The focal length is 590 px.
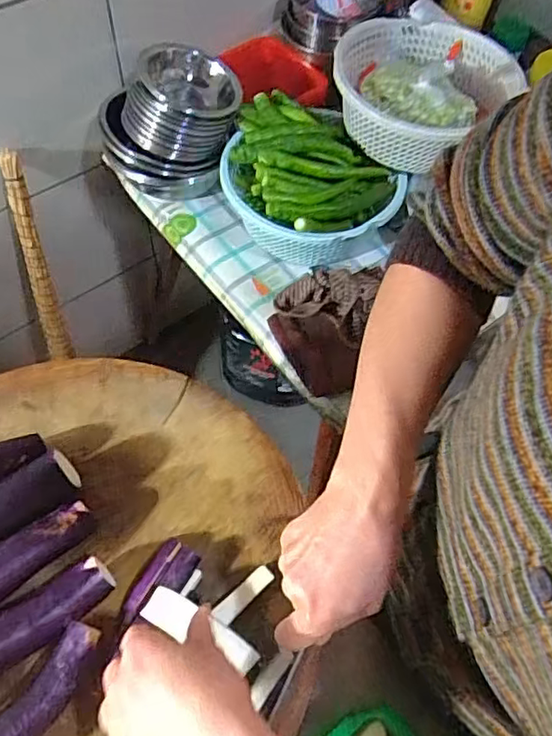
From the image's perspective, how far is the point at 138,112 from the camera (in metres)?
0.867

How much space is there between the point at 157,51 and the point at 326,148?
0.960 feet

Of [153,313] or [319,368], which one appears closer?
[319,368]

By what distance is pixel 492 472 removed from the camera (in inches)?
11.85

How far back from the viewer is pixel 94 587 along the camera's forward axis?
1.455 ft

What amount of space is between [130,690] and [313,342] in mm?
557

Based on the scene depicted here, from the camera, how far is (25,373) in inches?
21.79

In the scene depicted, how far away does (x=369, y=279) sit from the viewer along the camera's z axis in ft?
2.748

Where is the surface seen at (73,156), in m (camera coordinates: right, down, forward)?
(-0.345, -0.360, 1.003)

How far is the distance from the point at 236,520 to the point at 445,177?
31.3 cm

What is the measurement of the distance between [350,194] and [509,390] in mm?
613

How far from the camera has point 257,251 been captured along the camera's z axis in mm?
924

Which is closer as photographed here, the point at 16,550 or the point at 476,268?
the point at 476,268

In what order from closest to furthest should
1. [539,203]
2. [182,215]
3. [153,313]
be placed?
[539,203] < [182,215] < [153,313]

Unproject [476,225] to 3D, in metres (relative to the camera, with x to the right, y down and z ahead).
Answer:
(0.122, -0.086, 0.356)

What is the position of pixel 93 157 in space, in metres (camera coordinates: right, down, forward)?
(-0.317, -0.366, 1.025)

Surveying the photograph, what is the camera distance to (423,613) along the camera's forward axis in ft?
1.449

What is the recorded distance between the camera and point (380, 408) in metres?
0.390

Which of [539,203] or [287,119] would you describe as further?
[287,119]

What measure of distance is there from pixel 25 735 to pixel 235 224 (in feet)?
2.446

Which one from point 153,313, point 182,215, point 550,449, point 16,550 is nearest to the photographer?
point 550,449

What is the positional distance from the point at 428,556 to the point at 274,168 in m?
0.589

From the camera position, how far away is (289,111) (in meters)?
0.901
